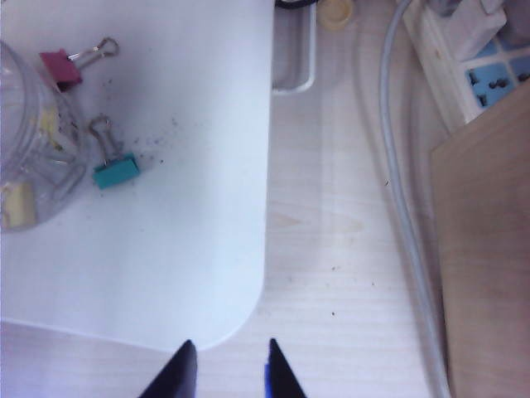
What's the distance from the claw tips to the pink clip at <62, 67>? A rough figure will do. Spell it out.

Twenty-four centimetres

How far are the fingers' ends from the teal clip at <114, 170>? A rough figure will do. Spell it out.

Seventeen centimetres

